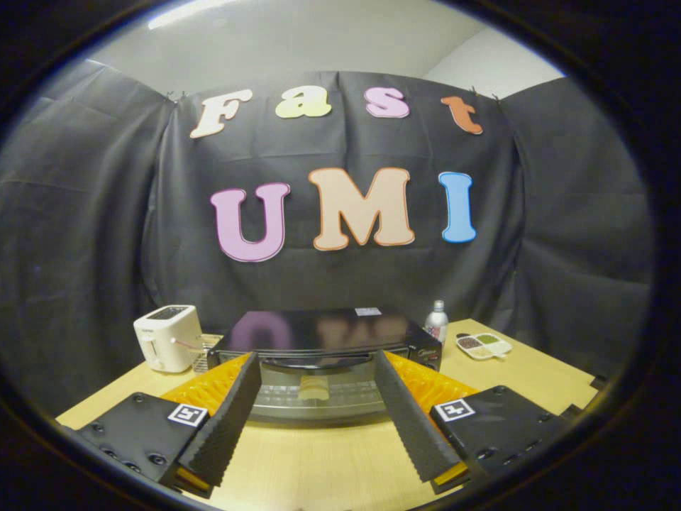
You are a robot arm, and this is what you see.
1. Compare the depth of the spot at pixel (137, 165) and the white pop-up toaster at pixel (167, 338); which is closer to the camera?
white pop-up toaster at pixel (167, 338)
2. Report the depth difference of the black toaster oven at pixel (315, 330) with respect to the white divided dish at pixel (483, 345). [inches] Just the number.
-7.4
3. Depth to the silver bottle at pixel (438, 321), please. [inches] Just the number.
21.1
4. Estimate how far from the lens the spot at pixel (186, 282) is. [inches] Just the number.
30.6
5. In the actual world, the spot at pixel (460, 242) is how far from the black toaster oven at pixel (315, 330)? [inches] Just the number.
27.5
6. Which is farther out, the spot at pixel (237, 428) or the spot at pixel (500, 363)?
spot at pixel (500, 363)
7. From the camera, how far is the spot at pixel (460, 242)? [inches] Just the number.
31.6
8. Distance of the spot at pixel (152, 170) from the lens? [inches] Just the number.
28.3
